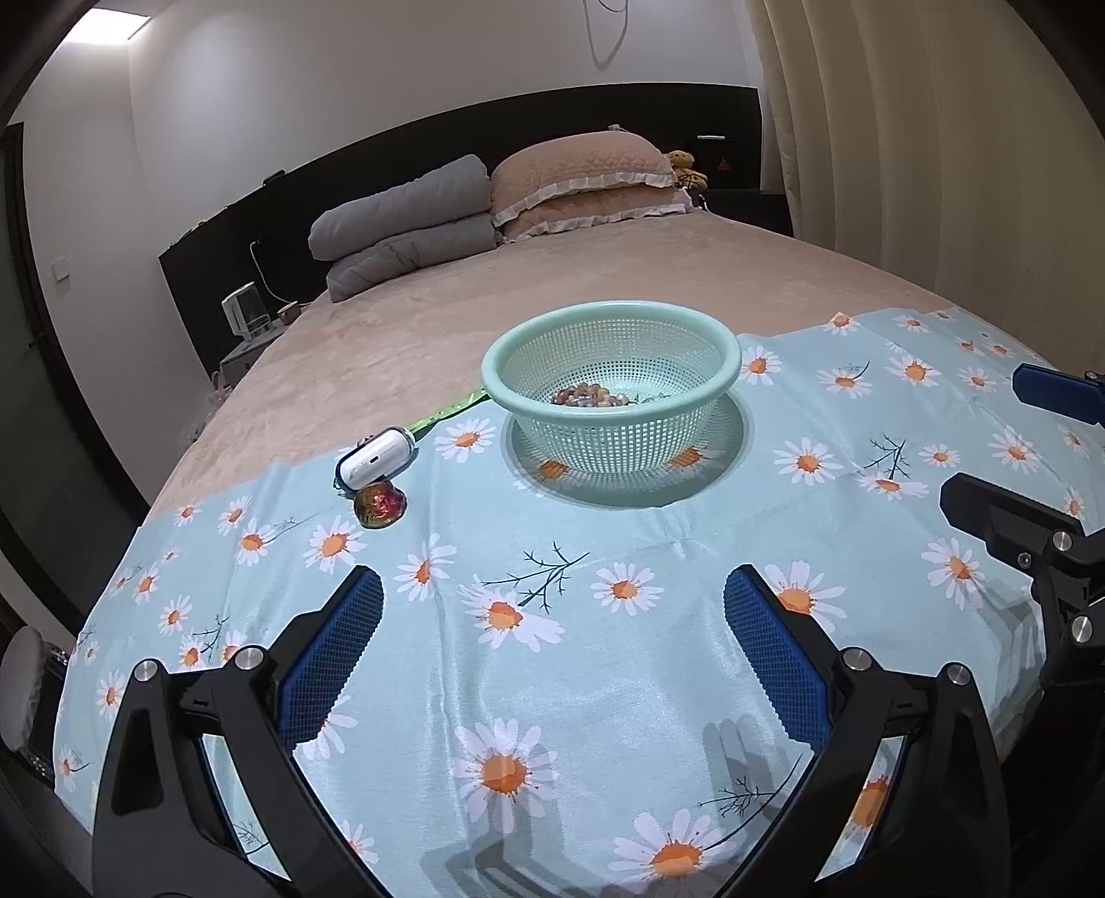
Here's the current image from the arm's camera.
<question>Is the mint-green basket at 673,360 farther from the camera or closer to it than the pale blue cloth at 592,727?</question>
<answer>farther</answer>
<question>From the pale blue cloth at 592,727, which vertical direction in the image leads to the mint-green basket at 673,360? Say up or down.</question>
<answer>up</answer>
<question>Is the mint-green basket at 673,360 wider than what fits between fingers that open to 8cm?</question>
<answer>yes</answer>
